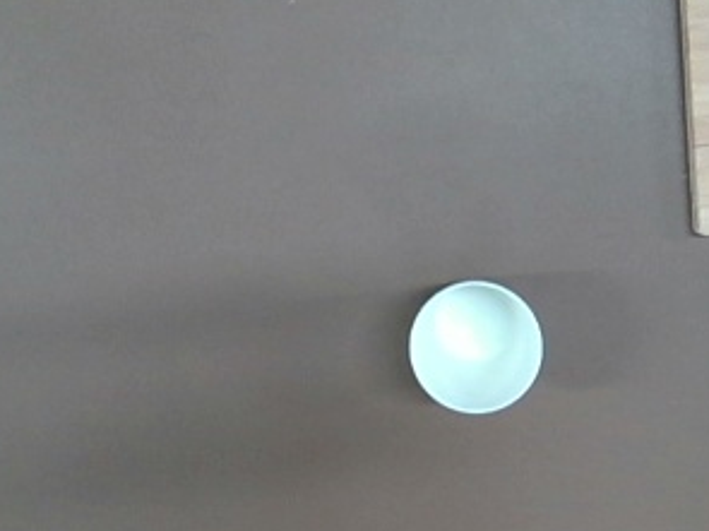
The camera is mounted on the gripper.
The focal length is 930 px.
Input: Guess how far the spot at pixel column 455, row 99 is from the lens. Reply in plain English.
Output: Roughly 59.1 centimetres from the viewpoint.
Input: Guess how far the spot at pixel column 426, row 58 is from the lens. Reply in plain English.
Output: Roughly 59.0 centimetres from the viewpoint.
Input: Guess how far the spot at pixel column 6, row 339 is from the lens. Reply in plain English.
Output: Roughly 64.8 centimetres from the viewpoint.
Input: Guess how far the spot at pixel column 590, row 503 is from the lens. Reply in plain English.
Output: Roughly 61.2 centimetres from the viewpoint.
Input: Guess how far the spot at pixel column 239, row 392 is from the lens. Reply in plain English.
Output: Roughly 63.2 centimetres from the viewpoint.
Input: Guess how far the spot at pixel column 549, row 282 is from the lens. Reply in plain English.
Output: Roughly 59.8 centimetres from the viewpoint.
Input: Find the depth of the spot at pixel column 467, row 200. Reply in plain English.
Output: Approximately 59.8 centimetres.
